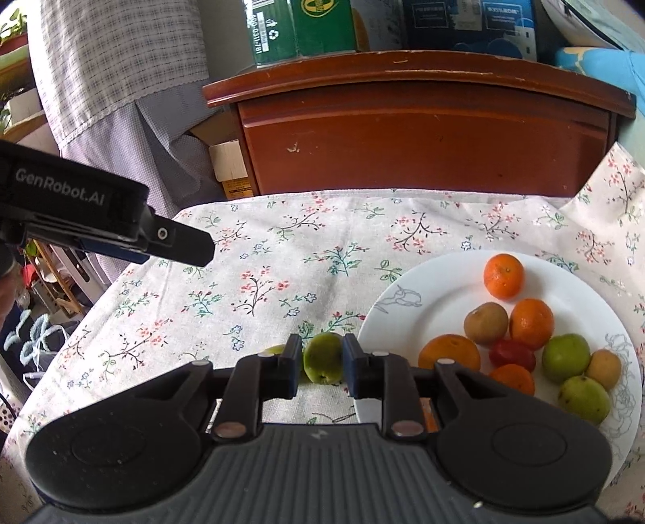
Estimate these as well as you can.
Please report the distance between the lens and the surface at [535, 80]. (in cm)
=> About 17.9 centimetres from the camera.
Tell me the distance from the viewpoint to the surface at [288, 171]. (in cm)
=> 34.0 centimetres from the camera.
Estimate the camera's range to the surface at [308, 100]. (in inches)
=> Approximately 10.8 inches.
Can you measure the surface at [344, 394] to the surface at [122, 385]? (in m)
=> About 0.173 metres, straight-line.
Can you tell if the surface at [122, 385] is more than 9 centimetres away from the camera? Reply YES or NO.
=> YES
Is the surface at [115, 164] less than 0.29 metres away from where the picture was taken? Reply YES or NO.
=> NO
